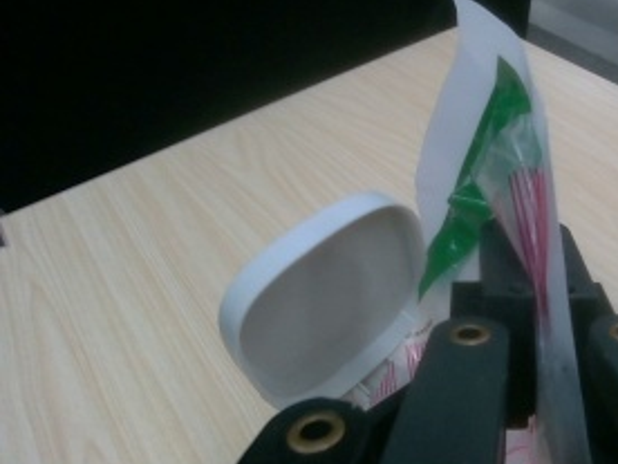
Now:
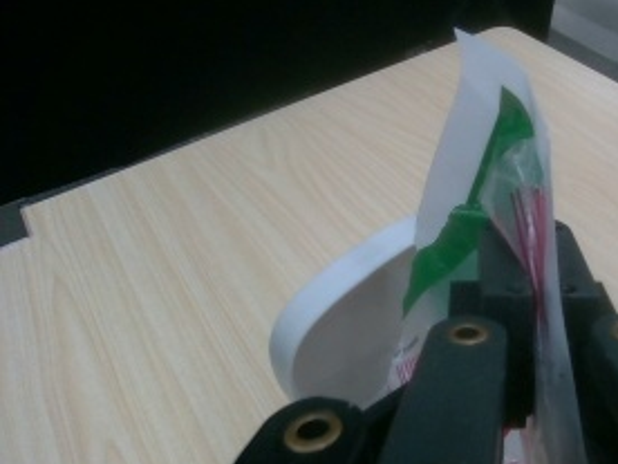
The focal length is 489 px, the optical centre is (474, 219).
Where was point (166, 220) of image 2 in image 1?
[143, 224]
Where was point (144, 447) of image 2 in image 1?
[124, 444]
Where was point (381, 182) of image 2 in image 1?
[356, 178]
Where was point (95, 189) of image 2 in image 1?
[70, 196]
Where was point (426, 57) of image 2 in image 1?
[399, 54]
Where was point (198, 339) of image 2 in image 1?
[176, 337]
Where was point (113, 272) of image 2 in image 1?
[90, 276]
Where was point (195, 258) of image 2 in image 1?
[172, 260]
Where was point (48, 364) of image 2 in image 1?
[26, 369]
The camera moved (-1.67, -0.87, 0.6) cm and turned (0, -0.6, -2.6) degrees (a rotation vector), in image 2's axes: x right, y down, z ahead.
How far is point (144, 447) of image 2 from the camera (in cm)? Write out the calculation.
Match in image 1: (124, 444)
Lens distortion: small
Without the rotation = (124, 444) rotated by (0, 0.6, 2.6) degrees = (122, 426)
Shift in x = 122 - 144 = -22 px
Pixels from centre = 122 - 474 = -352 px
Depth = (focal length * move right - pixels from centre * move ahead) / shift = (489 * (-1.67) - (-352) * 0.6) / (-22) = (-816.63 - (-211.2)) / (-22) = -605.43 / (-22) = 27.5 cm
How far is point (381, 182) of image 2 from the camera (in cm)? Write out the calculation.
Match in image 1: (356, 178)
Lens distortion: small
Without the rotation = (356, 178) rotated by (0, 0.6, 2.6) degrees = (363, 173)
Shift in x = 363 - 381 = -18 px
Pixels from centre = 363 - 474 = -111 px
Depth = (focal length * move right - pixels from centre * move ahead) / shift = (489 * (-1.67) - (-111) * 0.6) / (-18) = (-816.63 - (-66.6)) / (-18) = -750.03 / (-18) = 41.7 cm
